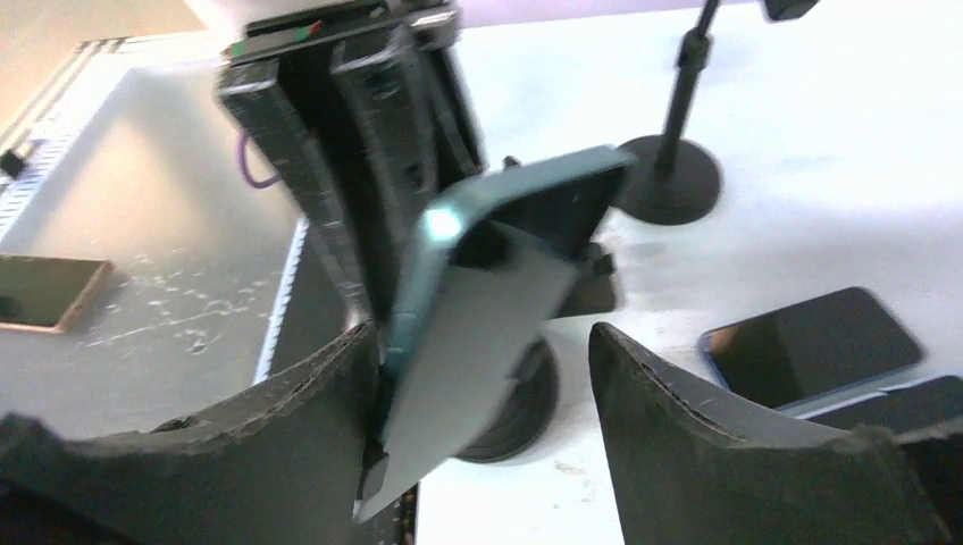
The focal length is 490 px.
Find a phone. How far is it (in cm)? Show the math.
Position in the image: (827, 343)
Endpoints: (796, 304), (825, 394)
Size in pixels = √((825 - 796)² + (394 - 304)²) = 95 px
Real size ≈ 7.2 cm
Depth = focal length × real size / size in pixels = 490 × 7.2 / 95 = 37.1 cm
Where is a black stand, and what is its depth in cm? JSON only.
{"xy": [673, 187], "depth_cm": 45.9}
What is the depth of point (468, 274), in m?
0.104
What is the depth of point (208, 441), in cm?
6.3
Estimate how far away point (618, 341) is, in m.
0.121
